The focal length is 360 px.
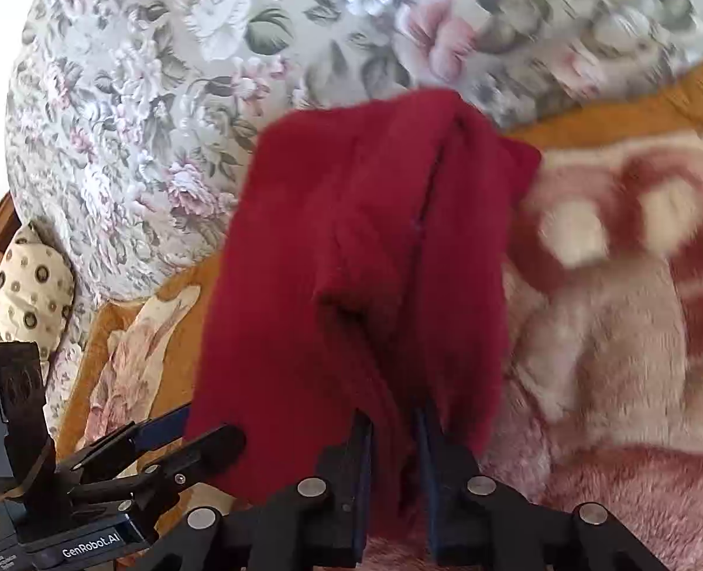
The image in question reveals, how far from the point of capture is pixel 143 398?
0.371m

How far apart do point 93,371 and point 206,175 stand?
50.5 centimetres

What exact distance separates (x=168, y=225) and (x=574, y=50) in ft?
1.544

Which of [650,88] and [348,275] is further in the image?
[650,88]

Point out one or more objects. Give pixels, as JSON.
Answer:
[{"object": "red cloth", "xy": [329, 262]}, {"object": "spotted cushion", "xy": [31, 286]}]

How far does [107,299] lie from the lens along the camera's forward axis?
64.7 centimetres

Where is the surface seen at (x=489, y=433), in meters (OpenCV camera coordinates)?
(0.052, 0.056, 0.122)

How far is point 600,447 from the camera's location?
93 millimetres

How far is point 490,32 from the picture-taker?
0.184 metres

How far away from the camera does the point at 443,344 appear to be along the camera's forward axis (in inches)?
4.45

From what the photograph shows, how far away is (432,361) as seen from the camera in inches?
4.38

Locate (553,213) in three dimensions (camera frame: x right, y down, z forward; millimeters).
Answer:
(99, -38, 158)

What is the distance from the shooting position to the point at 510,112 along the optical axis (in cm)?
22.2

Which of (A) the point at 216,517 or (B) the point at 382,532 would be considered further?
(B) the point at 382,532

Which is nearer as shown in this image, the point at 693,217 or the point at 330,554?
the point at 330,554

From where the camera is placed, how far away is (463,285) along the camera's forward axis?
0.390 feet

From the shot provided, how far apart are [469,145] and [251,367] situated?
0.146 m

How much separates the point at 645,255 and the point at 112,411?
23.25 inches
